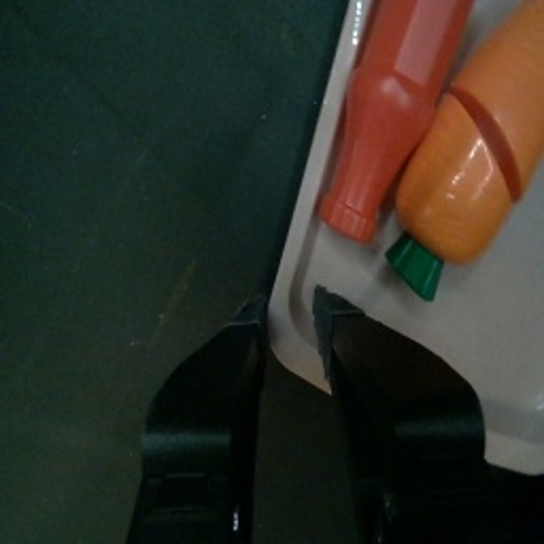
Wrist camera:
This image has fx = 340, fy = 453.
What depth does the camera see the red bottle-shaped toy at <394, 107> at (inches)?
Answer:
4.3
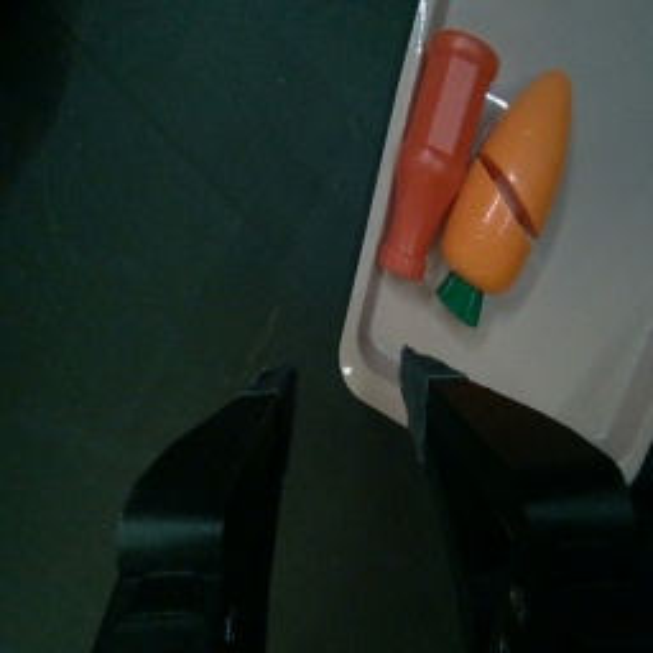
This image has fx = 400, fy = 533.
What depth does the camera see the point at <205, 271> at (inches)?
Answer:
8.3
